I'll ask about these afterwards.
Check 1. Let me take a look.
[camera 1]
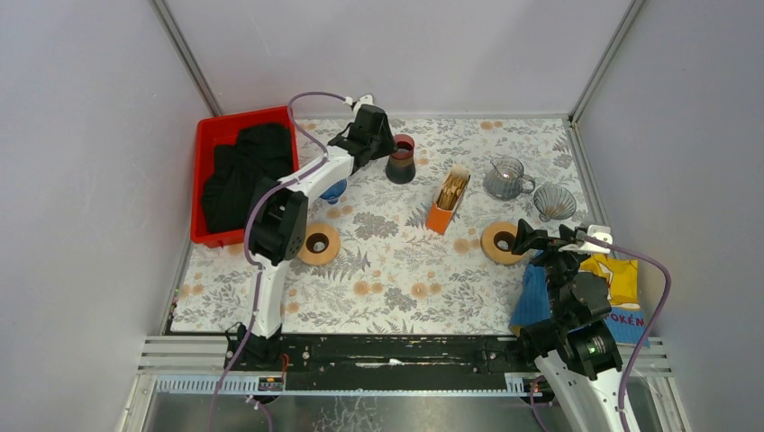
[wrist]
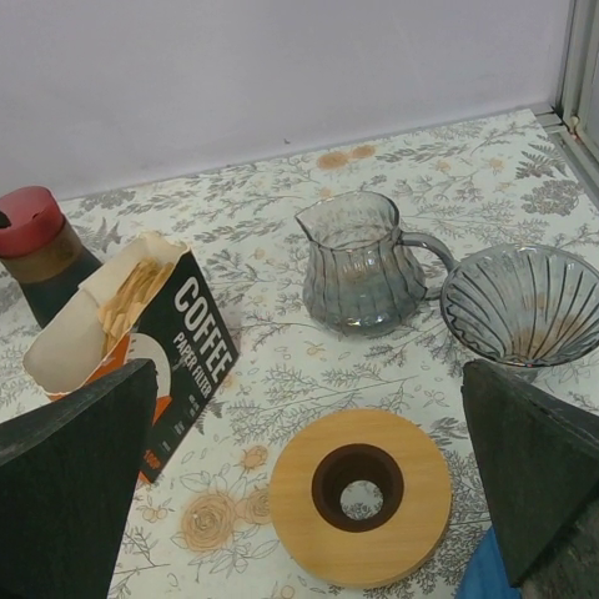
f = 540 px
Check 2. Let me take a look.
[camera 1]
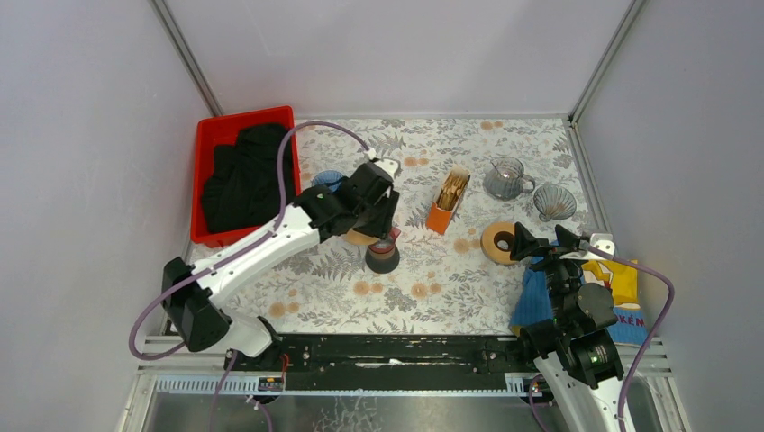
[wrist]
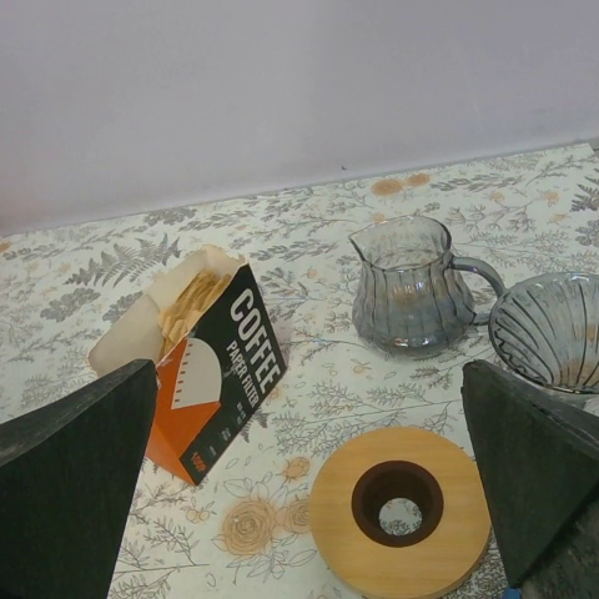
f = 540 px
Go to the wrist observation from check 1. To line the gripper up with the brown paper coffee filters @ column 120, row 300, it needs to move 13.9 centimeters to the left.
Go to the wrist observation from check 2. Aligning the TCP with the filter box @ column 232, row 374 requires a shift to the left.
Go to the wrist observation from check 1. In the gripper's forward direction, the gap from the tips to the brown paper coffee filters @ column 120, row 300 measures 17.5 centimeters.
